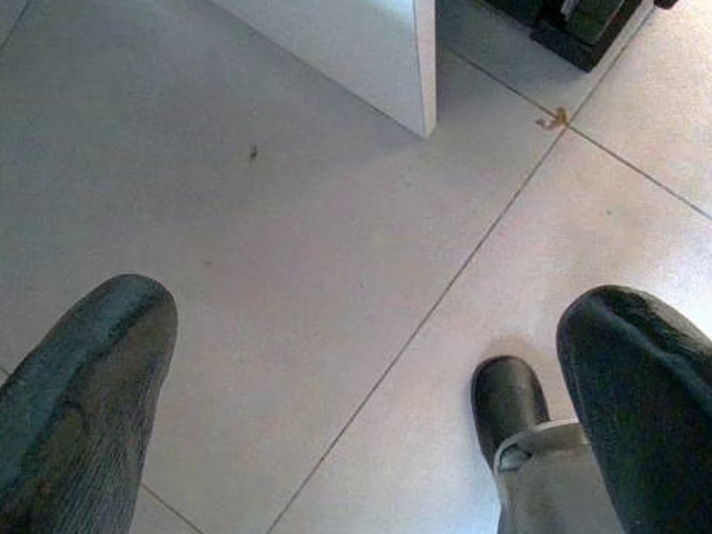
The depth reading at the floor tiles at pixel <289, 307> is 65.2 cm.
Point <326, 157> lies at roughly 64.9 cm from the camera.
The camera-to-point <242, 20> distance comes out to 66.7 cm.
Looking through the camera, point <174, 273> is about 67.3 cm away.
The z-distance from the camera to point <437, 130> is 63.5 cm.
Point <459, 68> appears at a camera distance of 63.1 cm.
